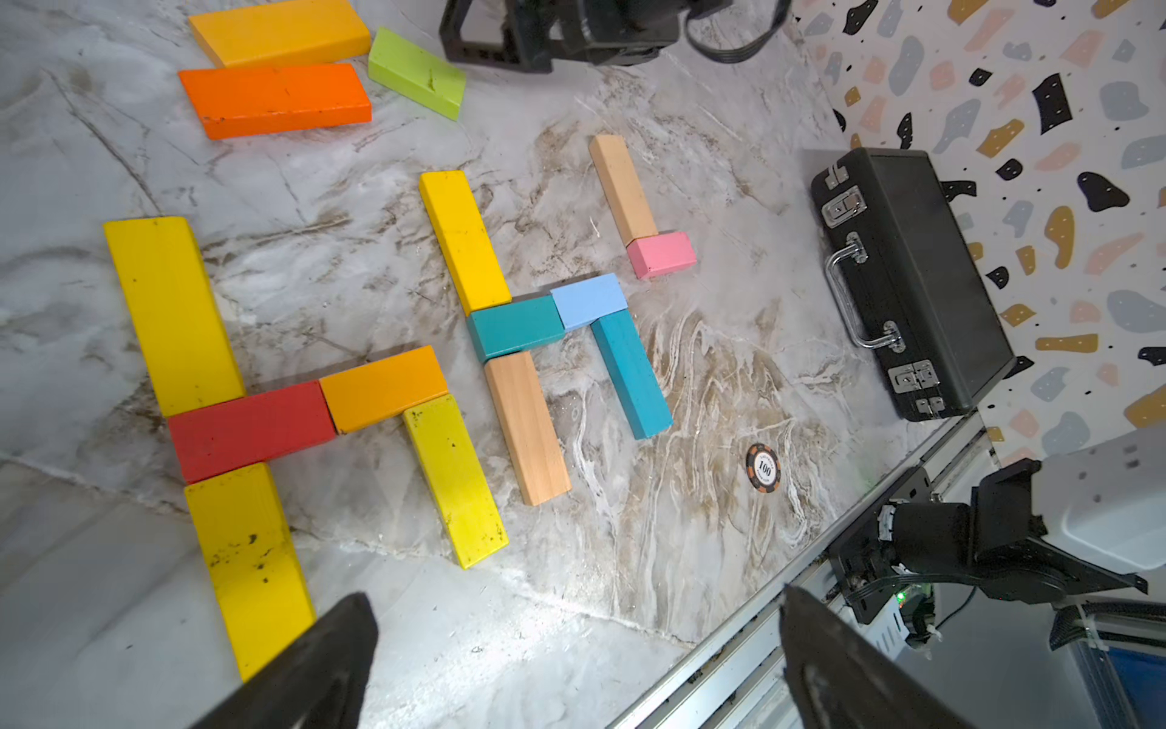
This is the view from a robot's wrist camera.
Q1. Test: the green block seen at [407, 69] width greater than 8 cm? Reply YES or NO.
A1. NO

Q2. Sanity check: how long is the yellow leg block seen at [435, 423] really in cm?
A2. 8.8

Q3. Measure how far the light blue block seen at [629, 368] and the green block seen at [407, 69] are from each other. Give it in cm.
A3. 24.5

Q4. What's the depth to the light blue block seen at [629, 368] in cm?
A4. 30.3

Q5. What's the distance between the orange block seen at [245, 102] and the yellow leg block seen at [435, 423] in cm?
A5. 19.8

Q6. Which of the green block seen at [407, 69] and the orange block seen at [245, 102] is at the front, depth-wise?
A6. orange block

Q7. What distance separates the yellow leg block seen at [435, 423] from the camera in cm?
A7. 23.3

